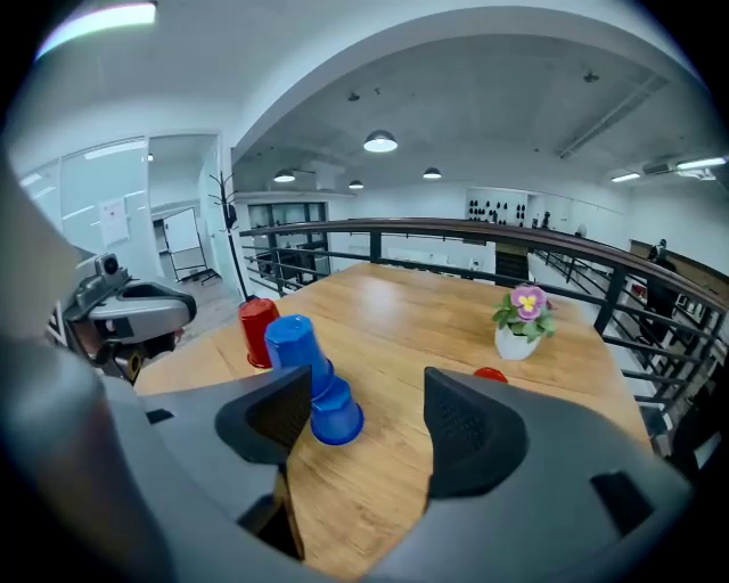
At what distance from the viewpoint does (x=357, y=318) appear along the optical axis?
0.44 m

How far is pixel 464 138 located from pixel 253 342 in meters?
6.15

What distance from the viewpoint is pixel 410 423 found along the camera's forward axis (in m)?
0.20

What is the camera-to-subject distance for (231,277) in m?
2.21

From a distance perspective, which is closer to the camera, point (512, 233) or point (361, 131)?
point (512, 233)

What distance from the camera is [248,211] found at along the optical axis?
184.62 inches

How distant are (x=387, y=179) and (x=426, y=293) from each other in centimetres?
647.8

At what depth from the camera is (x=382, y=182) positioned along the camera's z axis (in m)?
5.82

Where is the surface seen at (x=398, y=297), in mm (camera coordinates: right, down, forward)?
(102, 34, 536)

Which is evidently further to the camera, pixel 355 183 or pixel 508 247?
pixel 355 183

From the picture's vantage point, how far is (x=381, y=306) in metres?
0.49

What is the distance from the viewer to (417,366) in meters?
0.29

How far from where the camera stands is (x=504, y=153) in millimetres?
3408

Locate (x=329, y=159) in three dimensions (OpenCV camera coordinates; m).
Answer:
(-1.174, -4.150, 4.841)

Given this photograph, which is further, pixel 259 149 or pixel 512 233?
pixel 259 149

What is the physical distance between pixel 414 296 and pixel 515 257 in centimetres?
592.0

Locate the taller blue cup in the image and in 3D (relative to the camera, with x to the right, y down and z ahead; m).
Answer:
(295,341), at (-0.062, 0.048, 0.142)

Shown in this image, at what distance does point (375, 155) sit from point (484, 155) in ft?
11.36
